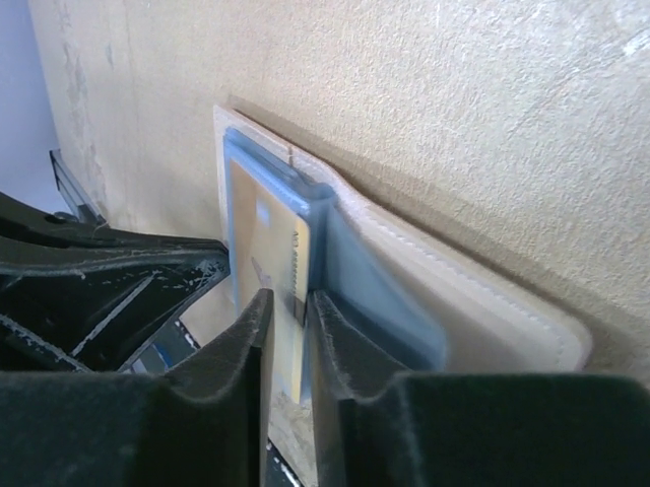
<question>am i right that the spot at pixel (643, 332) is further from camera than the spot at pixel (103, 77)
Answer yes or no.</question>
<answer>no</answer>
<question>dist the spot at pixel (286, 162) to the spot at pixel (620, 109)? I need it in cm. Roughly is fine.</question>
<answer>around 10 cm</answer>
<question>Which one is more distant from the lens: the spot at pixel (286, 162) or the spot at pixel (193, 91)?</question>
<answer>the spot at pixel (193, 91)</answer>
